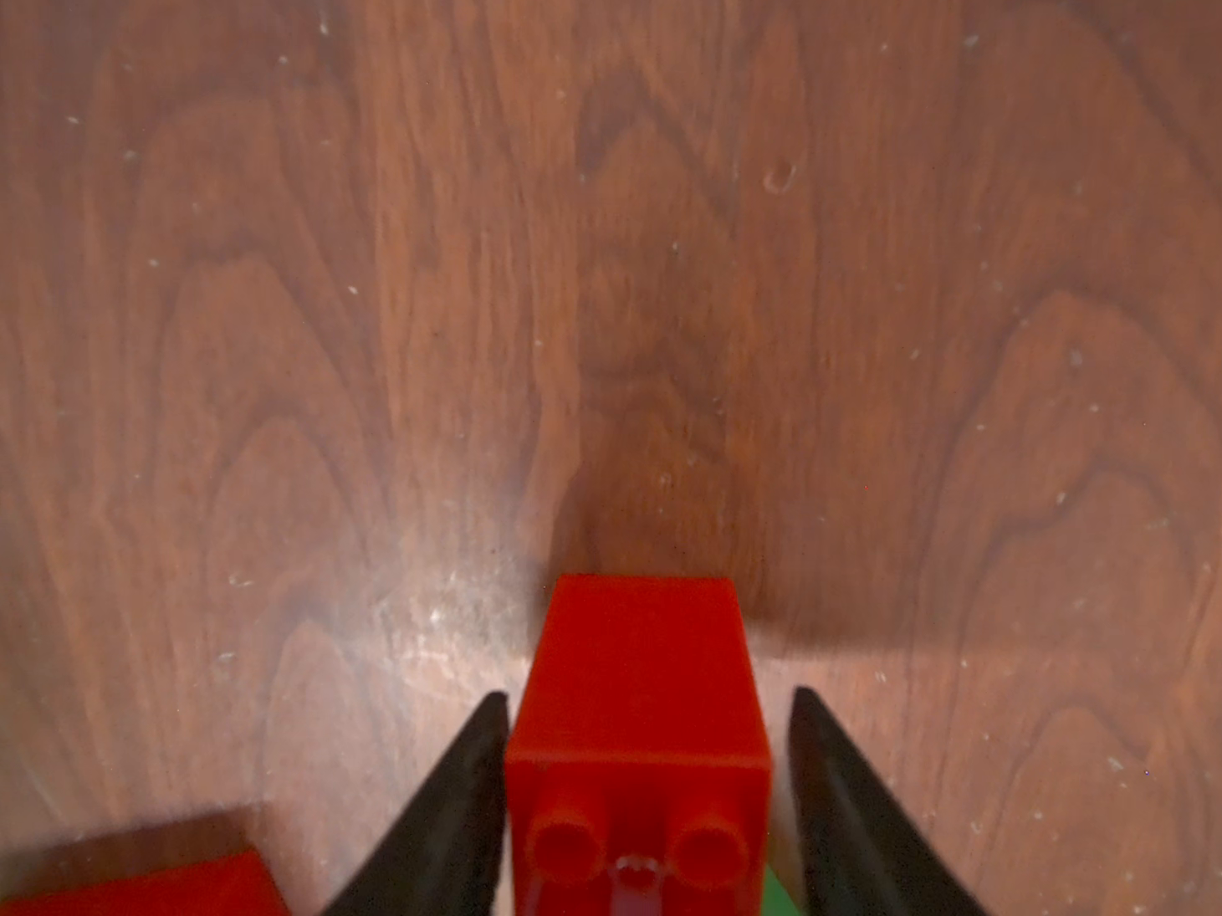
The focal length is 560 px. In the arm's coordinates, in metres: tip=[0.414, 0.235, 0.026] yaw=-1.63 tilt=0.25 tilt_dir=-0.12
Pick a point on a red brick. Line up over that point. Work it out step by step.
Red brick: pixel (636, 631)
Spot straight below the gripper: (656, 724)
Offset right in the picture ~ -0.004 m
Offset up in the picture ~ 0.018 m
Picture right, in the arm's axes = (cos(yaw), sin(yaw)) = (cos(-1.63), sin(-1.63)) = (-0.059, -0.998)
Picture up, in the arm's axes = (-sin(yaw), cos(yaw)) = (0.998, -0.059)
Move = offset right * picture right + offset up * picture up = -0.004 * (-0.059, -0.998) + 0.018 * (0.998, -0.059) = (0.018, 0.003) m
Goal = tip + move = (0.414, 0.235) + (0.018, 0.003) = (0.432, 0.238) m
Distance to move = sqrt(0.018**2 + 0.003**2) = 0.018 m
Already lined up (within 0.02 m)? 0.018 < 0.02, so yes
